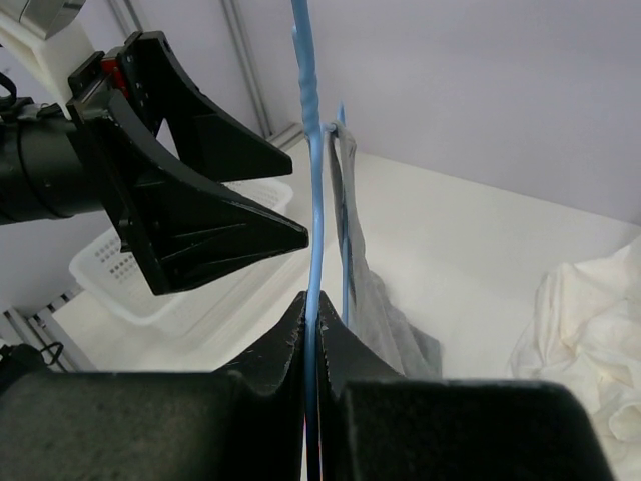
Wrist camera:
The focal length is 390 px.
Looking at the surface at (123, 435) and the surface at (516, 178), what sits nearer the lens is the surface at (123, 435).
Looking at the surface at (289, 221) and the surface at (576, 62), what sits nearer the lens is the surface at (289, 221).
Straight-line distance, the surface at (504, 146) to the surface at (574, 143): 11 cm.
The distance from the camera to the surface at (504, 146) comes out to 70 cm.
In this image, the depth of the surface at (552, 174) is roughly 68 cm.
Measured point to point, the surface at (289, 221) and the surface at (576, 62) are 57 cm apart.
The estimated distance from the surface at (552, 174) to the surface at (516, 178) is 6 cm.
From the lens, the surface at (574, 143) is about 62 cm away.
